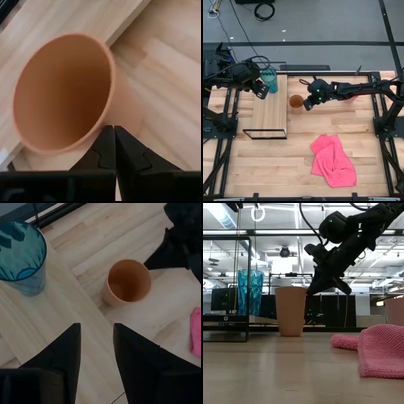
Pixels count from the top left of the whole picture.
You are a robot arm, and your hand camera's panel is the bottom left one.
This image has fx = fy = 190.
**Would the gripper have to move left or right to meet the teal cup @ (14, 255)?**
Left.

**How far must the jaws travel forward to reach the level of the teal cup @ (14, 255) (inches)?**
9.8 inches.

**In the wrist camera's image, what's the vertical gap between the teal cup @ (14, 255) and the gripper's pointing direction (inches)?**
Up by 0.6 inches.

